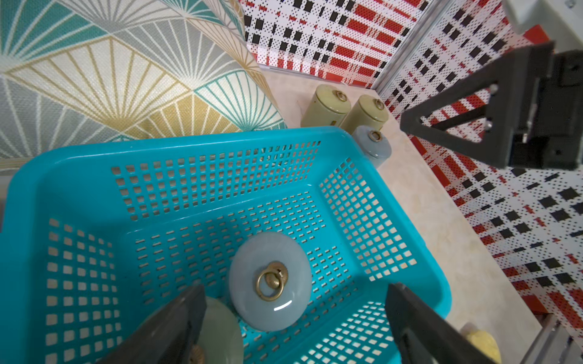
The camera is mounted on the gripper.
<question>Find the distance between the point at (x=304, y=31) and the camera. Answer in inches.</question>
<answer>21.7 inches</answer>
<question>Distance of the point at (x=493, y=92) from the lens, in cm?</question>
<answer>13.4 centimeters</answer>
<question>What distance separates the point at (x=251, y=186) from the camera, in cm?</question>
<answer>30.4 centimeters</answer>
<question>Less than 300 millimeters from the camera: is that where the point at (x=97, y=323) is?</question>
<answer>Yes</answer>
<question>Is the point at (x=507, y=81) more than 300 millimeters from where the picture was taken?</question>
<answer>No</answer>
